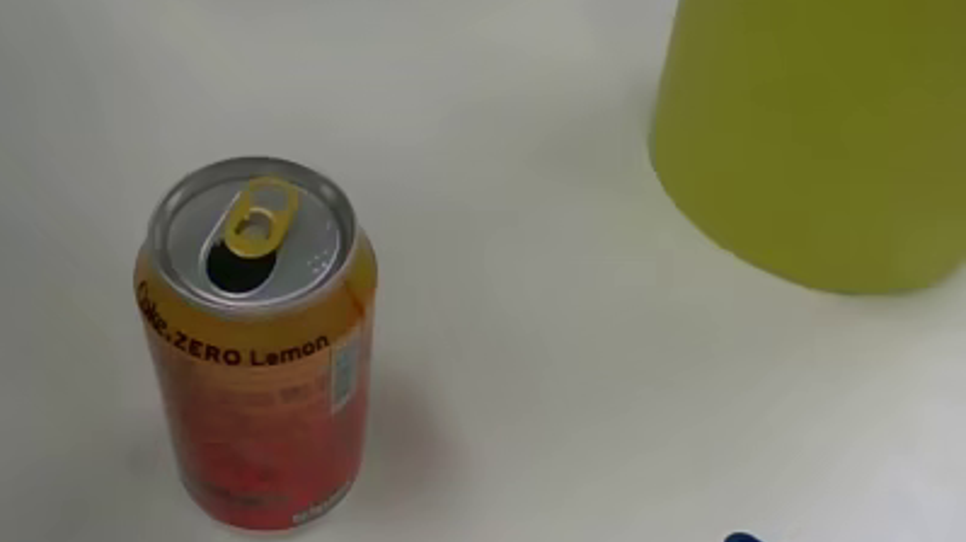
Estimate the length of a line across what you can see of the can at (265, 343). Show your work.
True size ~ 5.9 cm
Edge pixels: (148, 343), (369, 343)
Apparent size = 369 - 148 = 221 px
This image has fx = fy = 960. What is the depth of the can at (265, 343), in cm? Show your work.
Distance from the camera = focal length * true size / apparent size = 960 * 5.9 / 221 = 25.6 cm
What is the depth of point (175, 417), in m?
0.28
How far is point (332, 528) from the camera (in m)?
0.33
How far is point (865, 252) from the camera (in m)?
0.39
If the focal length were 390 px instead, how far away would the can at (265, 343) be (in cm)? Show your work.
Distance from the camera = focal length * true size / apparent size = 390 * 5.9 / 221 = 10.4 cm
